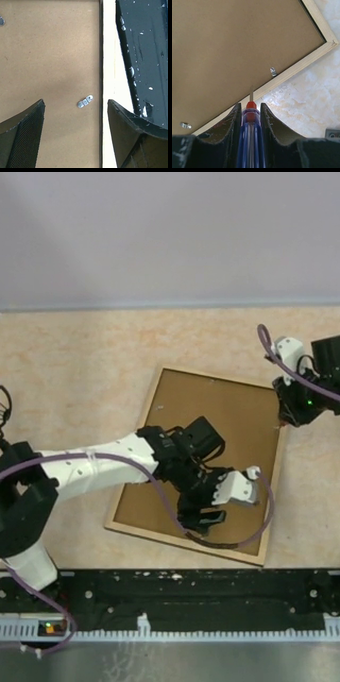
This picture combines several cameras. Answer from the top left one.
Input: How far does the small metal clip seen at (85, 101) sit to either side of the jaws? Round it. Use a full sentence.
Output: Lining my fingers up with the small metal clip seen at (85, 101) takes a sideways move of 1 cm right.
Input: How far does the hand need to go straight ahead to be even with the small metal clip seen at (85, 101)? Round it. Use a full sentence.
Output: In the pointing direction, the distance still to close between the jaws and the small metal clip seen at (85, 101) is 3 cm.
